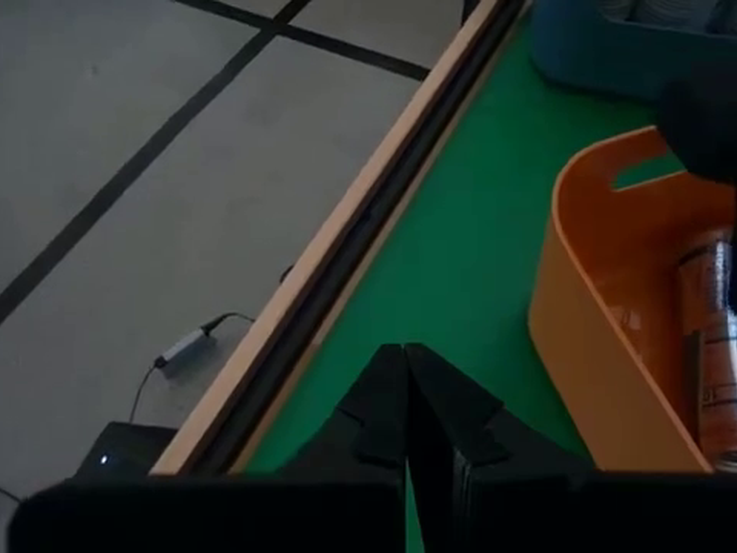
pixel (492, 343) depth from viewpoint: 322 millimetres
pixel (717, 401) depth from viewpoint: 255 millimetres
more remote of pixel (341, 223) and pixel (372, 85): pixel (372, 85)
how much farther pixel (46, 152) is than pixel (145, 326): 307 millimetres
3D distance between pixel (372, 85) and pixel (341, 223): 1464 millimetres
